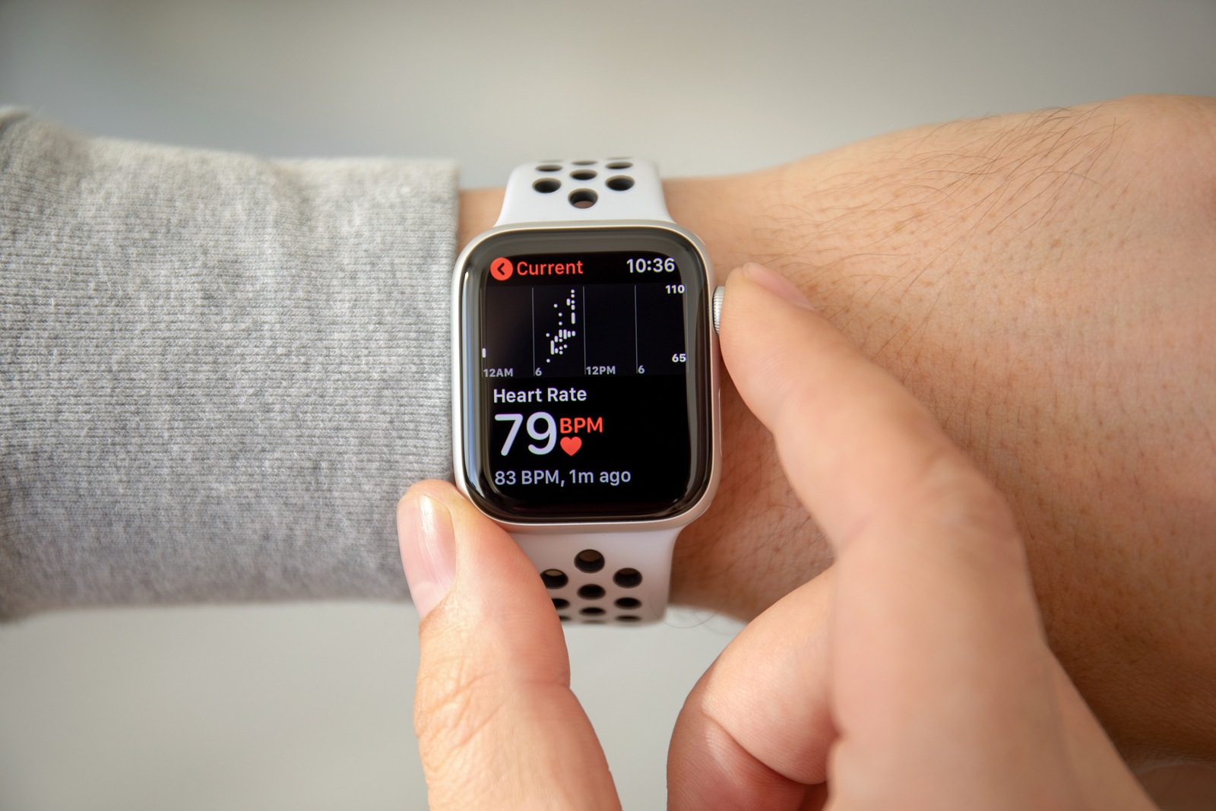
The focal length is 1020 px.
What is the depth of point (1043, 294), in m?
0.15
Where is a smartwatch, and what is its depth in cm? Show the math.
Position in the image: (587, 381)
Edges: (573, 162), (602, 622)
Size in the image = √((602 − 573)² + (622 − 162)²) = 461 px
Actual size ≈ 6.7 cm
Depth = focal length × actual size ÷ size in the image = 1020 × 6.7 ÷ 461 = 14.8 cm
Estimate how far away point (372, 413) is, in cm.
15.3
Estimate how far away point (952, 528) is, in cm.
10.7
